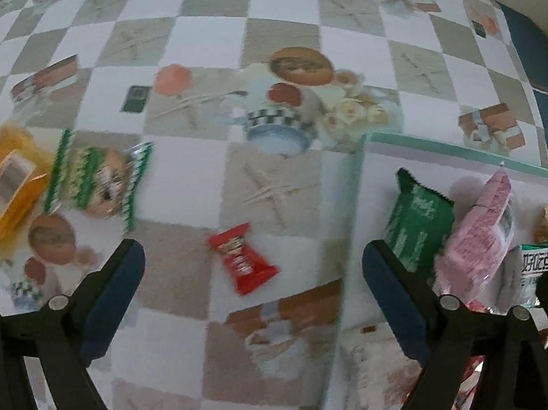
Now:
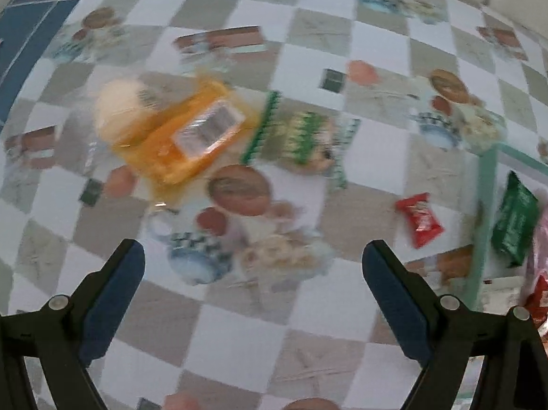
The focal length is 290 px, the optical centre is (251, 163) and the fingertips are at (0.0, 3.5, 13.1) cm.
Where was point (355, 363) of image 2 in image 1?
out of view
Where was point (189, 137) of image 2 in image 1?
out of view
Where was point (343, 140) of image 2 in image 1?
[133, 171]
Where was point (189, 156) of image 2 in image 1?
out of view
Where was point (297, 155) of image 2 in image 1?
[77, 200]
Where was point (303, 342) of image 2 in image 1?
[131, 392]
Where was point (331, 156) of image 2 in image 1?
[110, 197]
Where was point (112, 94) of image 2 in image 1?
out of view
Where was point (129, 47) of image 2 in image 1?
out of view
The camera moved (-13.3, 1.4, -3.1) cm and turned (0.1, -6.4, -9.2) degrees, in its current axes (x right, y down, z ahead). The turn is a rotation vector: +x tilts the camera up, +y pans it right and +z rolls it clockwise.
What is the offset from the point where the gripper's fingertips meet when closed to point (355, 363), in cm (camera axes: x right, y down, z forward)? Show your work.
Match in image 1: out of view, so can't triangulate
Depth ≈ 17.6 cm
Right of the camera ≈ 8.1 cm
Down from the camera ≈ 15.6 cm
From the fingertips = (right, down, depth) - fingertips = (8.1, 15.6, 17.6) - (0.0, 3.5, 13.1) = (8.1, 12.1, 4.5) cm
Between the fingers? no
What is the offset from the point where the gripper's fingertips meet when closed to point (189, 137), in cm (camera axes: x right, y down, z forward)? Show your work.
Match in image 1: out of view, so can't triangulate
Depth ≈ 20.0 cm
Right of the camera = (x - centre x) * depth / focal length = (189 - 251) * 20.0 / 290 = -4.3 cm
Down from the camera = (y - centre y) * depth / focal length = (137 - 163) * 20.0 / 290 = -1.8 cm
From the fingertips = (right, down, depth) - fingertips = (-4.3, -1.8, 20.0) - (0.0, 3.5, 13.1) = (-4.3, -5.3, 6.9) cm
Between the fingers? no
